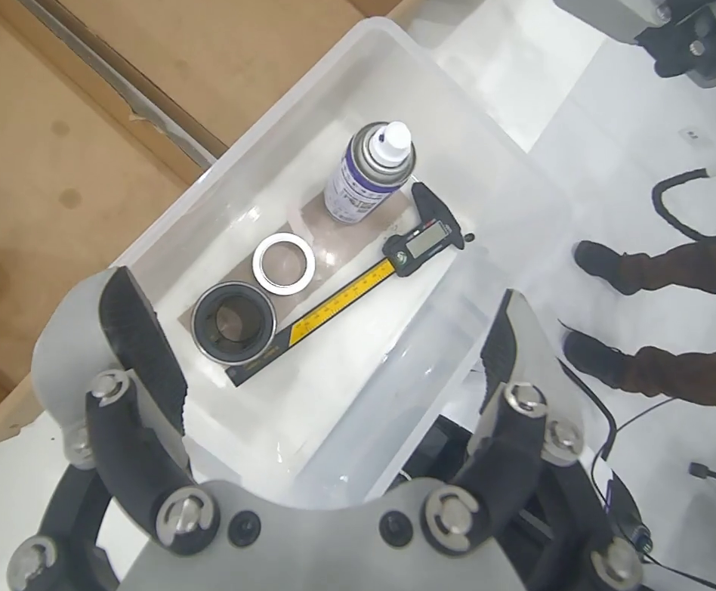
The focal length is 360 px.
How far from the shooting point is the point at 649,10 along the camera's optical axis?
0.164 meters

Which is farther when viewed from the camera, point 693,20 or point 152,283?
point 152,283

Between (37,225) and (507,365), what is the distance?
0.322 meters

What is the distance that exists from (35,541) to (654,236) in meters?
1.759

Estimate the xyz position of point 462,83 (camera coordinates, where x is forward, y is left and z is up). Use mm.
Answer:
(353, -104, 210)

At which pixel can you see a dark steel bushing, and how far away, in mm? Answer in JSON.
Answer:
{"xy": [233, 323], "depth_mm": 237}

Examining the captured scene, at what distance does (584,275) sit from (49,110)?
141.5 centimetres

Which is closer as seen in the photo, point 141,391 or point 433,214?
point 141,391

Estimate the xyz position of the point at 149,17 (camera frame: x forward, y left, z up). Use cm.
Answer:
(26.7, 17.6, 23.7)

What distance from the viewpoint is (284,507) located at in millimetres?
63

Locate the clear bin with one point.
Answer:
(265,134)

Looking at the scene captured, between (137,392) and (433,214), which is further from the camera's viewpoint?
(433,214)

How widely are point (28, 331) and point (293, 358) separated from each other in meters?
0.199

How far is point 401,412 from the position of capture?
0.866ft

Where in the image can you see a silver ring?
(285, 262)

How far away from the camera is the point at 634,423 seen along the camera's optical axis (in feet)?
4.222

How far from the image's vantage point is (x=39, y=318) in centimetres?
23.9

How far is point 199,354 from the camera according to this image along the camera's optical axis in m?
0.273

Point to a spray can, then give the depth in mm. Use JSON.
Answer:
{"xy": [368, 174], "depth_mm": 217}

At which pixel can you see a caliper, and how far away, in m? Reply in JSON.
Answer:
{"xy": [341, 302], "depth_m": 0.298}

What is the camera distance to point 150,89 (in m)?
0.211

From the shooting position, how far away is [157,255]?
0.649 feet
